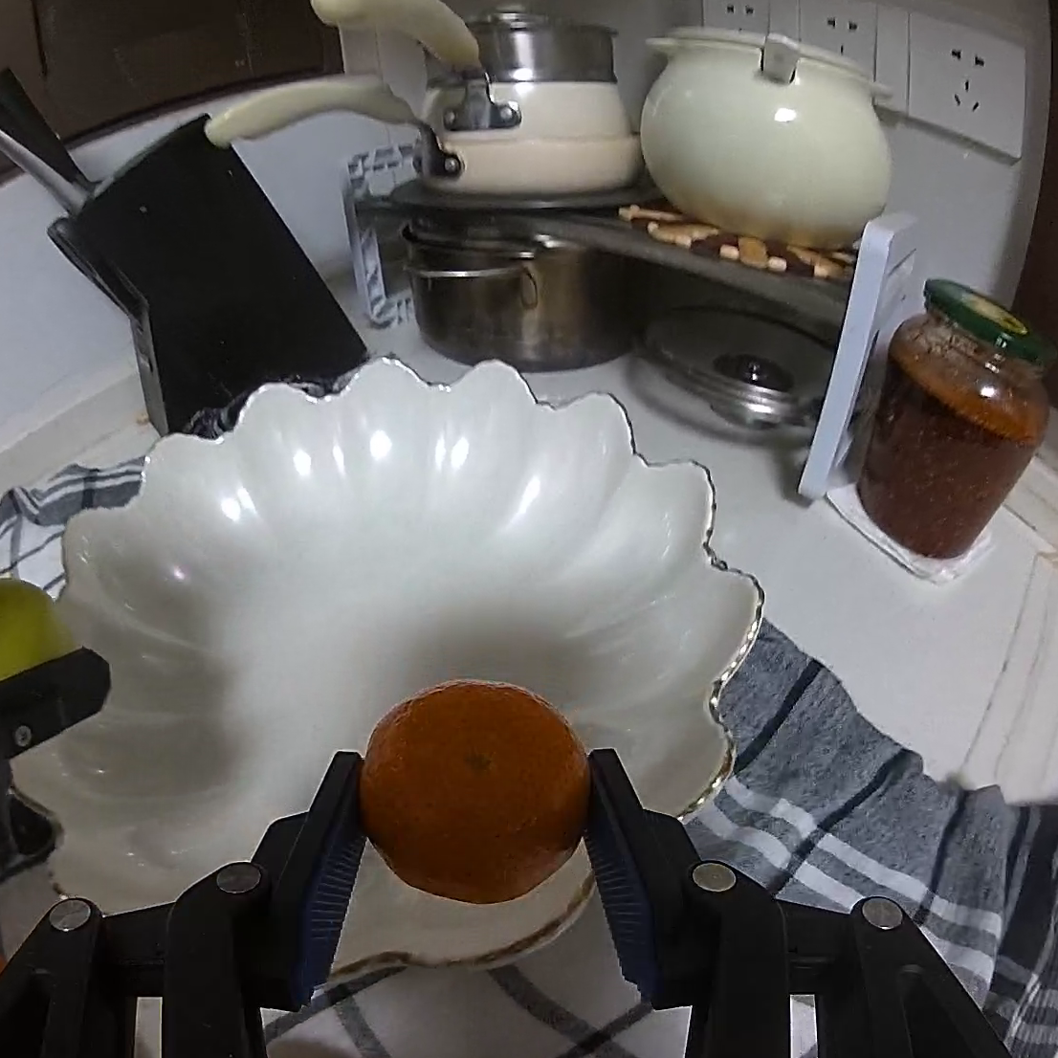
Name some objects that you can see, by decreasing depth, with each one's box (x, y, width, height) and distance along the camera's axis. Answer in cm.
- stainless steel pot: [404, 225, 232, 145], 37.4 cm
- black knife block: [50, 117, 316, 316], 33.2 cm
- white scalloped bowl: [16, 360, 745, 614], 28.4 cm
- wooden trivet: [619, 203, 237, 81], 28.3 cm

